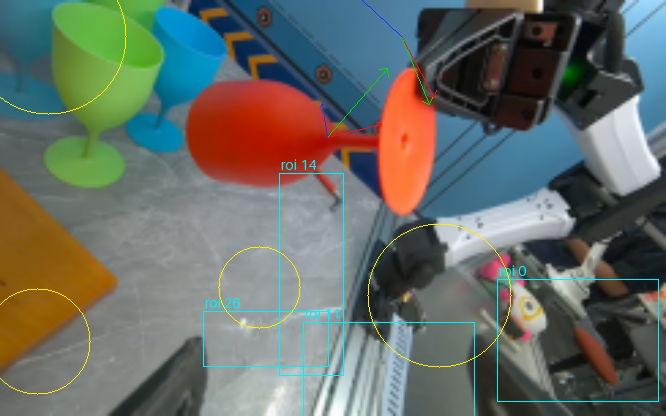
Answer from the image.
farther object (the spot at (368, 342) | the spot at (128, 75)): spot at (368, 342)
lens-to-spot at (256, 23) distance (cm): 72
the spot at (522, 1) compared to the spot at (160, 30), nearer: spot at (522, 1)
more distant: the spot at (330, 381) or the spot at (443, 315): spot at (443, 315)
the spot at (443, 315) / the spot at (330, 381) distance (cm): 34
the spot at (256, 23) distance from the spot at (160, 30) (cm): 47
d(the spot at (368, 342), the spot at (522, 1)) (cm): 44
